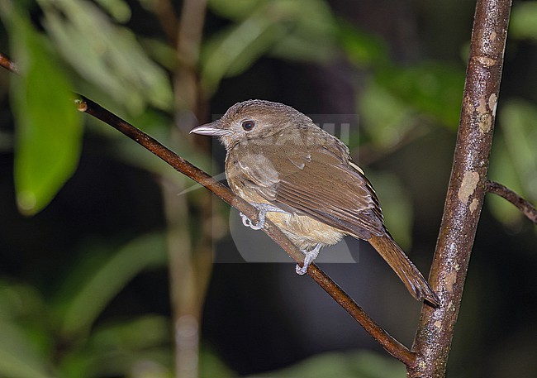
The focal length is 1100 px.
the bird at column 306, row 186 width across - 5.7 cm
